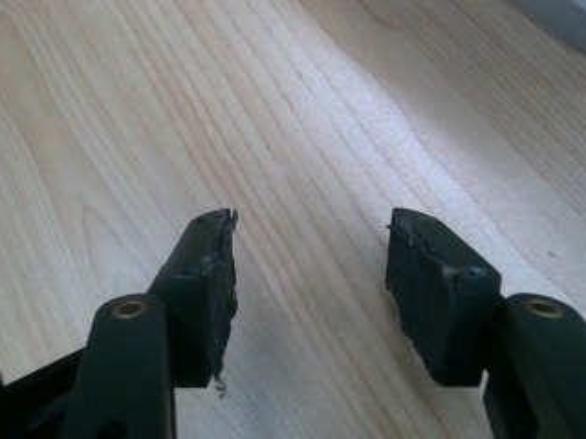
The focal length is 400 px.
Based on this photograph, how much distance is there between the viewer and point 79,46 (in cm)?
16.7

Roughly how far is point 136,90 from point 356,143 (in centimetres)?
9.0

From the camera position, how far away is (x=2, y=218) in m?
0.159

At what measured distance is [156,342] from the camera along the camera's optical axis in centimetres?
6.0

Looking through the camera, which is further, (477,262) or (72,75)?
(72,75)

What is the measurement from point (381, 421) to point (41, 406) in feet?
0.290

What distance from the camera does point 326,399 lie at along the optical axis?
0.387 feet

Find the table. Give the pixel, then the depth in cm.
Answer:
[77, 138], 15.8 cm

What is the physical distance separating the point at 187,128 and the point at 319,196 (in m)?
0.057

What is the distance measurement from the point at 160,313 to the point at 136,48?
0.437 feet

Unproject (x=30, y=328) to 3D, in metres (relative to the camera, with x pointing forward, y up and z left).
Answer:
(0.146, -0.041, 0.100)

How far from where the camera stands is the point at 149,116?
151mm

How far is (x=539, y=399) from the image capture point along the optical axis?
0.178 feet

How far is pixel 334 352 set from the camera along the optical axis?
0.120 metres

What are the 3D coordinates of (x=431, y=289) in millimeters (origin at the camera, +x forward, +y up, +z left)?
(76, -13, -26)

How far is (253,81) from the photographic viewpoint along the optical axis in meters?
0.144

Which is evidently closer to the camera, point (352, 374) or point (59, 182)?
point (352, 374)

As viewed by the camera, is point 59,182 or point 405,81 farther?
point 59,182
